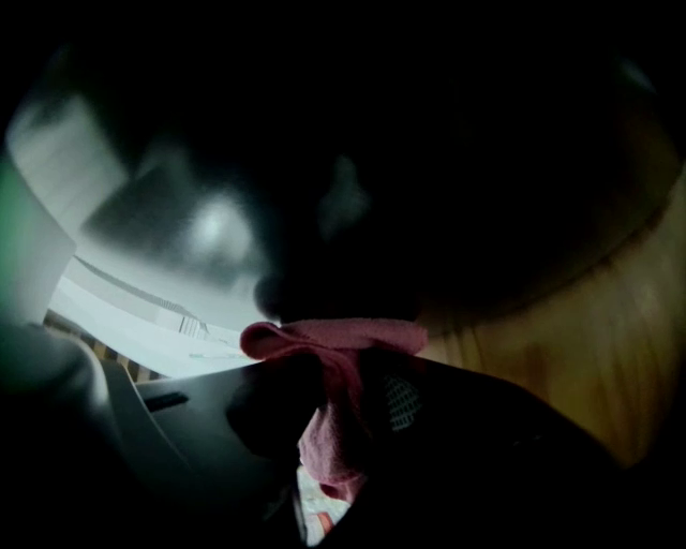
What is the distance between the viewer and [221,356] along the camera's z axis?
0.804m

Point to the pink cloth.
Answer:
(334, 346)

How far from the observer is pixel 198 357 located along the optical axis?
68.9 centimetres
